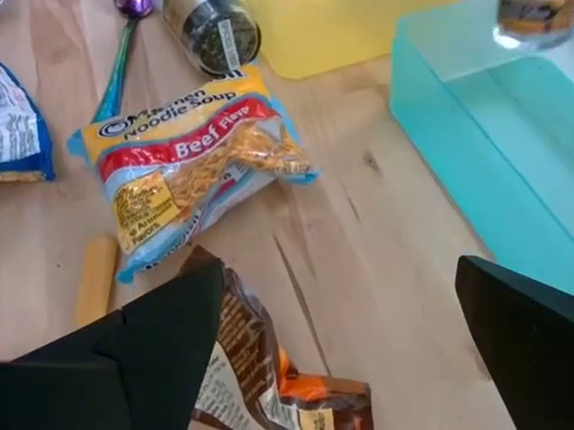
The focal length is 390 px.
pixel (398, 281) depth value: 0.23 m
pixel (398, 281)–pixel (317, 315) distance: 0.05 m
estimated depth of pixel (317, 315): 0.22 m
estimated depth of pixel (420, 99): 0.25 m
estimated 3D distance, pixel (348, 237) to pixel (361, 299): 0.04 m
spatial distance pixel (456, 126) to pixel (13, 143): 0.27 m
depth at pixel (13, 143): 0.25 m
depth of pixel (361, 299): 0.23 m
